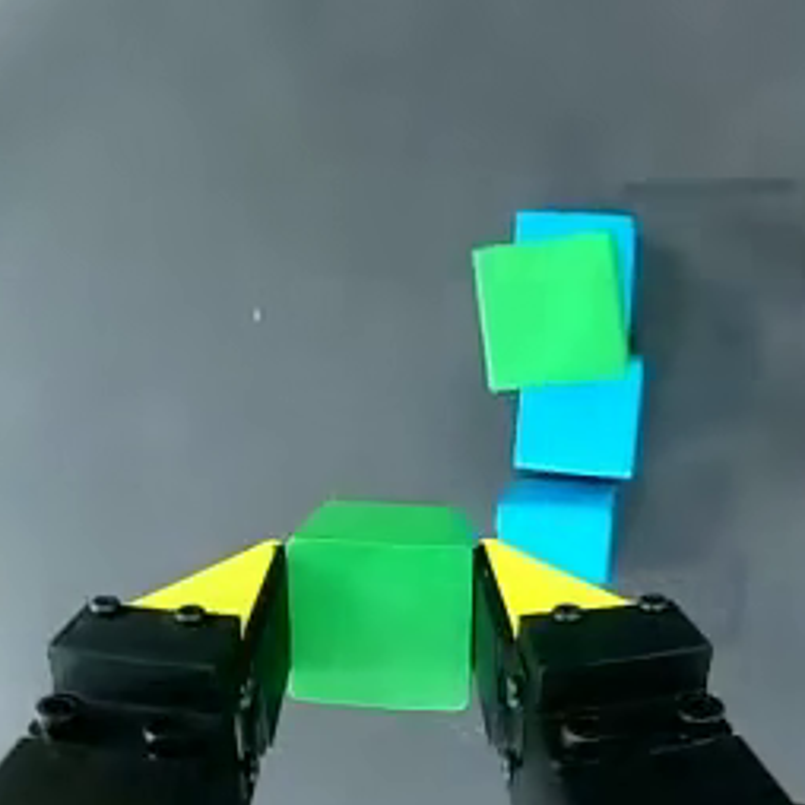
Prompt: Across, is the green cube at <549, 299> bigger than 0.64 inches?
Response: yes

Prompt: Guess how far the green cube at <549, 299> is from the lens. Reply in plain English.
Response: 5.3 inches or so.

